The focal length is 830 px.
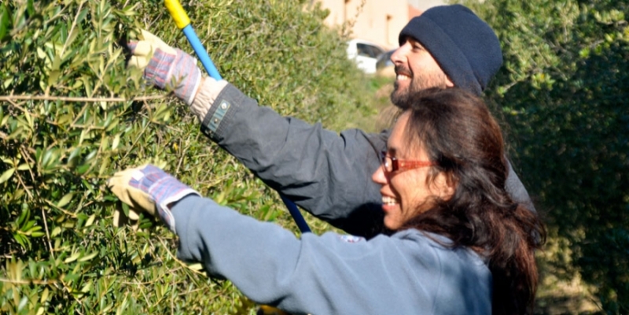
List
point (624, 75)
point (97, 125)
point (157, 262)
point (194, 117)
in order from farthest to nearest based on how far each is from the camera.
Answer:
point (624, 75), point (194, 117), point (157, 262), point (97, 125)

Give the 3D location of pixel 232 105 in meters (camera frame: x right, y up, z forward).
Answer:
(-0.27, 0.17, 2.74)

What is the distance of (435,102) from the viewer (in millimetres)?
2496

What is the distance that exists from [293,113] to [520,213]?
356 cm

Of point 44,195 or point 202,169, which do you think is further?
point 202,169

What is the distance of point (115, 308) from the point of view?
233 cm

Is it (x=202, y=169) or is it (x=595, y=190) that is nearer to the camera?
(x=202, y=169)

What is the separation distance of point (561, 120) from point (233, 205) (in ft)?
14.6

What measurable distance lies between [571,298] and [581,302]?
132 mm

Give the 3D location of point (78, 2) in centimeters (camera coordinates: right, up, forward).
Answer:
(-59, 39, 208)

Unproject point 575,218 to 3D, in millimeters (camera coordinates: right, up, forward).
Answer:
(2070, -483, 6590)

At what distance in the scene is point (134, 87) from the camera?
2.06m

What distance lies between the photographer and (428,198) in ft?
7.89

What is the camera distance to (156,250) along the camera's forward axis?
268 cm

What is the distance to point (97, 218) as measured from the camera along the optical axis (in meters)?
2.37

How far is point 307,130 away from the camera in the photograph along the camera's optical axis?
3.12m

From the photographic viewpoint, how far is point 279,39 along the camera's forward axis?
6242 millimetres

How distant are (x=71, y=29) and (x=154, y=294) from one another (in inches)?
45.2

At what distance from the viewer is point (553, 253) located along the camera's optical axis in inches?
283

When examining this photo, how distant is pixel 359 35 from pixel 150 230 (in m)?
23.1

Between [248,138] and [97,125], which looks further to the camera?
[248,138]

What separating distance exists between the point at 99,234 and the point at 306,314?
743 millimetres

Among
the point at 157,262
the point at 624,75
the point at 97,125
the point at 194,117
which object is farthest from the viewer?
the point at 624,75
